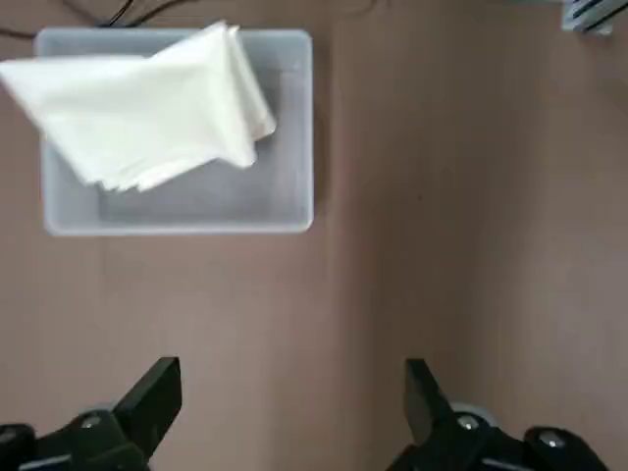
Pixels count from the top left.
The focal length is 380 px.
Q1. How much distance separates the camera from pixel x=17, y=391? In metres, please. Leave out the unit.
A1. 0.566

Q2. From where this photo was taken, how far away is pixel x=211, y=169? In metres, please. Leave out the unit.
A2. 0.566

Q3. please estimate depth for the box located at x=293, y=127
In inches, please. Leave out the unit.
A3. 22.3

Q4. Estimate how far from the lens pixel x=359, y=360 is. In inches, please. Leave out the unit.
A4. 23.1

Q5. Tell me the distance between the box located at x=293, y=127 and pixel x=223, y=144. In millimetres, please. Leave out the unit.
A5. 143

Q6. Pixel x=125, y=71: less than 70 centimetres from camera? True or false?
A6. true

